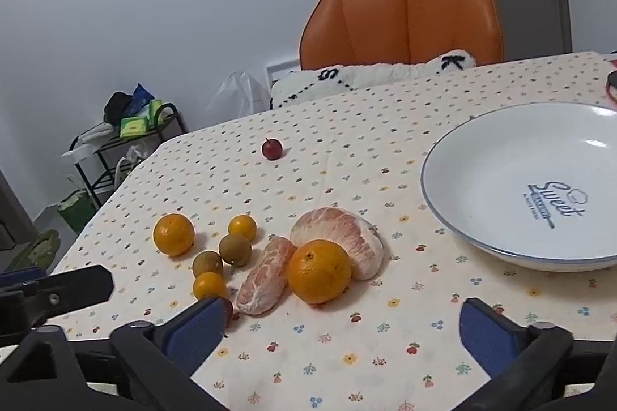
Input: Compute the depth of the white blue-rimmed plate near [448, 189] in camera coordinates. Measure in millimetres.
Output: Approximately 305 millimetres.
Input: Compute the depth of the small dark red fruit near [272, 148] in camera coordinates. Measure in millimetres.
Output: Approximately 476 millimetres.
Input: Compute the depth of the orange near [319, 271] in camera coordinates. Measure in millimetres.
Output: Approximately 260 millimetres.
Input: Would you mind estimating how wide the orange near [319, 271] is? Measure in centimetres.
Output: The orange near [319, 271]: about 4.2 centimetres.
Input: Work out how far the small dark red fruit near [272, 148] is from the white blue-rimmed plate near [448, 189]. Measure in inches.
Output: Roughly 9.4 inches.
